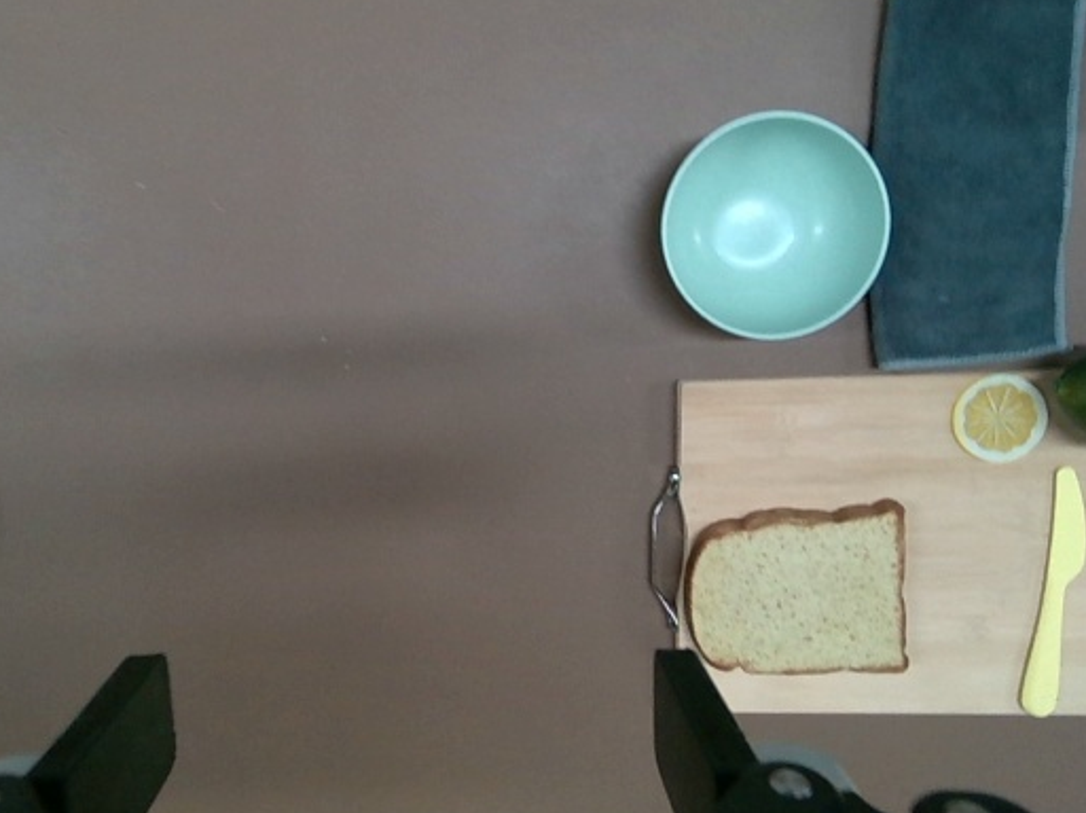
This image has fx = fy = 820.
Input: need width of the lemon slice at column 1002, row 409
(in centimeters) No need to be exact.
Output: 6 cm
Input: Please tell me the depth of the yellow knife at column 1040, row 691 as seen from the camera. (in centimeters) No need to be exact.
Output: 56 cm
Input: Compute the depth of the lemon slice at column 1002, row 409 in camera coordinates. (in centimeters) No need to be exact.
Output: 53 cm
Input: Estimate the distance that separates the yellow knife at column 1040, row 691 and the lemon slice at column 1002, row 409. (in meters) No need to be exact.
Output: 0.20 m
